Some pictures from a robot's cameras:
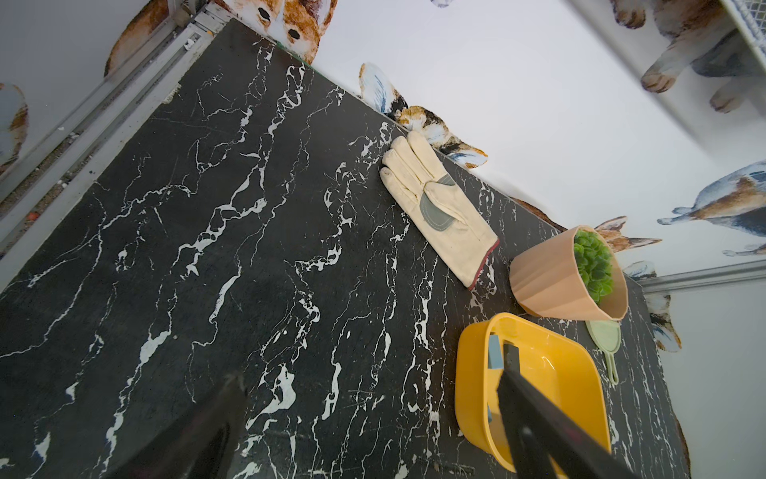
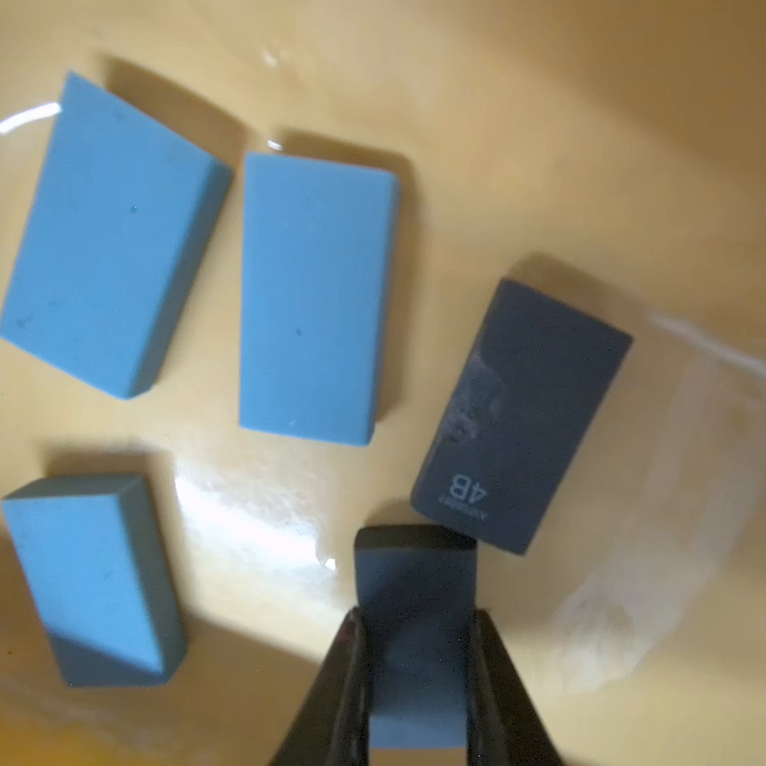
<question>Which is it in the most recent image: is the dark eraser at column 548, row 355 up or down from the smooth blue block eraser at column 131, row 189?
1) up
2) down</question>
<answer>2</answer>
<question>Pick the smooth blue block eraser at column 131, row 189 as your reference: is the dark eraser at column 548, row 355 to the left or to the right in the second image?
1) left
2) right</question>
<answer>2</answer>
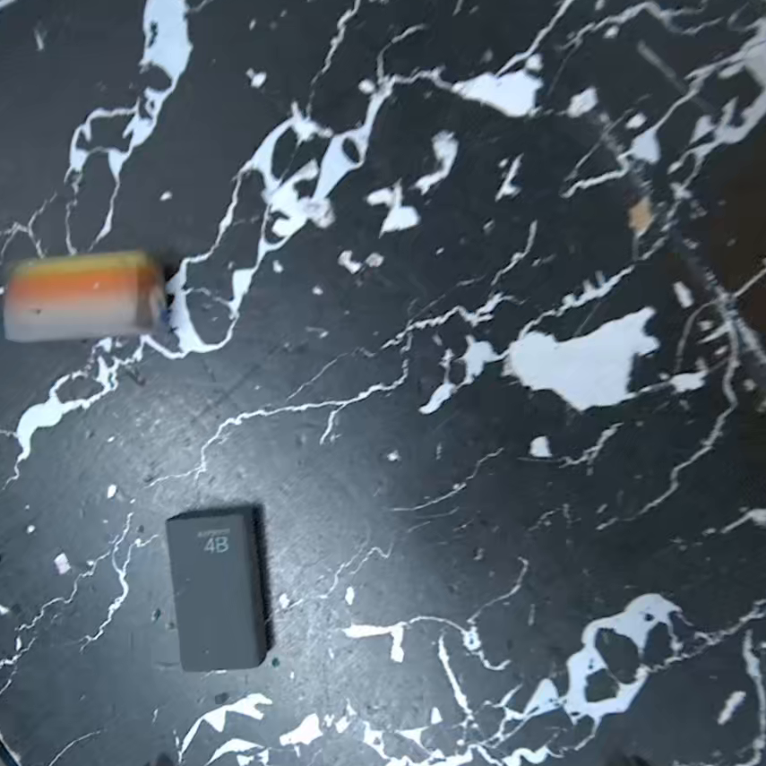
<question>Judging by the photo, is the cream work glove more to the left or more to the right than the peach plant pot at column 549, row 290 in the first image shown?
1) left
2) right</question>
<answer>1</answer>
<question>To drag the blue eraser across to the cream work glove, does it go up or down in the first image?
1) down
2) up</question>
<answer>2</answer>
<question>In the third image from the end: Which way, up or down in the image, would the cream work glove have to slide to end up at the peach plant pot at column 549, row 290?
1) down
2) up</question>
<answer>1</answer>
